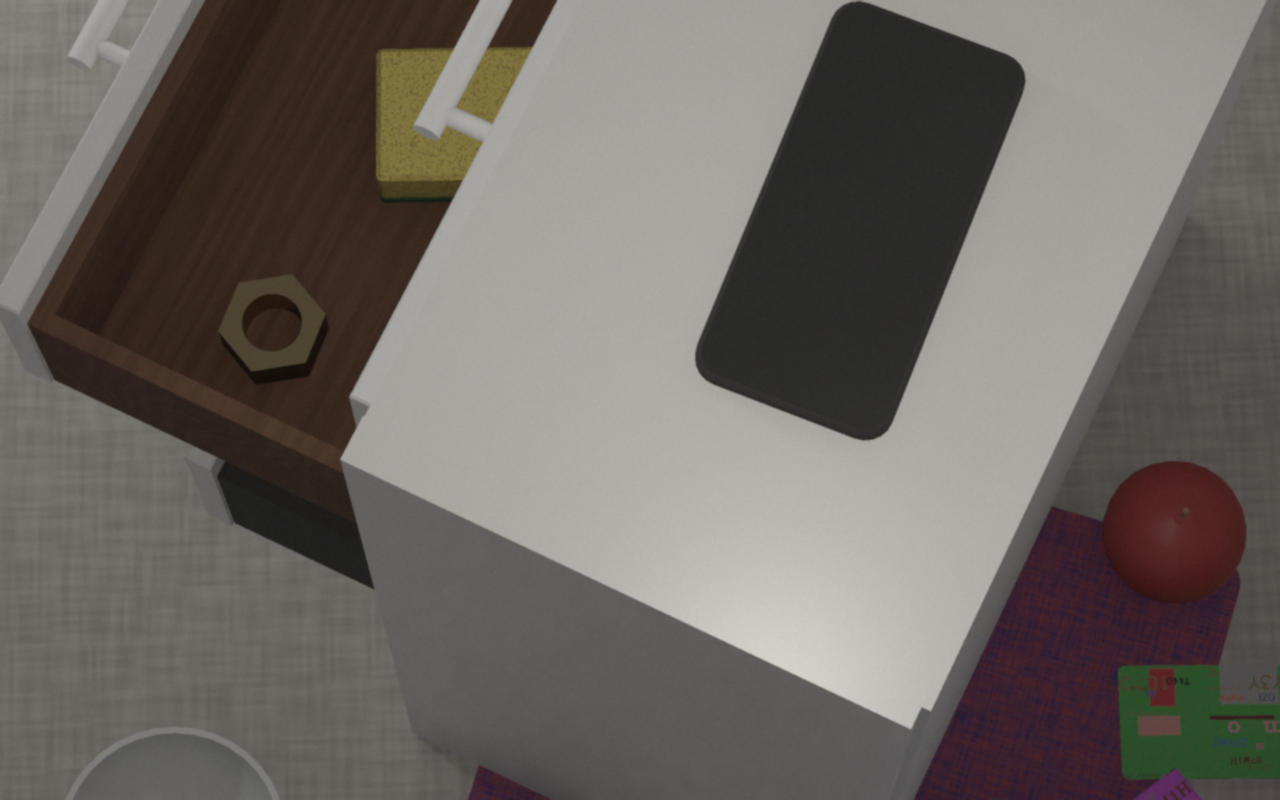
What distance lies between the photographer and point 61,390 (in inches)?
75.99

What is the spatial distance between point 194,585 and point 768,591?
56.4 cm

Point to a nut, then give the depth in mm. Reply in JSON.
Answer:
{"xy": [259, 302], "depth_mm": 1659}

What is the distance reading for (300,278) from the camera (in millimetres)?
1676

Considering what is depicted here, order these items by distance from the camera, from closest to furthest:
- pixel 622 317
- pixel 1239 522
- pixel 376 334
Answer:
pixel 622 317
pixel 376 334
pixel 1239 522

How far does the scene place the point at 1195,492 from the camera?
73.01 inches

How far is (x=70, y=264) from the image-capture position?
1597 mm

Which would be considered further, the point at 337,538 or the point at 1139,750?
the point at 1139,750

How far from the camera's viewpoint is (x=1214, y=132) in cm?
164.3

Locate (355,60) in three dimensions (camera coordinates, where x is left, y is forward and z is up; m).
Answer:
(0.120, 1.703, 0.144)

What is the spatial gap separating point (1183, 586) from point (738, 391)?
49.8cm

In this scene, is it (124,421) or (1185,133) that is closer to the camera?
(1185,133)

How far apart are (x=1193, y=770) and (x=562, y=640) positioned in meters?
0.46

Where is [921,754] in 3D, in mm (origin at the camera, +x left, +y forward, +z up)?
(-110, 1578, -139)

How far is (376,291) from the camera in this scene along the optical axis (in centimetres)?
167.5

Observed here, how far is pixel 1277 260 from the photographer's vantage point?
6.397ft

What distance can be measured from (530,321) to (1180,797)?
512 mm

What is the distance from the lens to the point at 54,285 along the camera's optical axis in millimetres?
1595
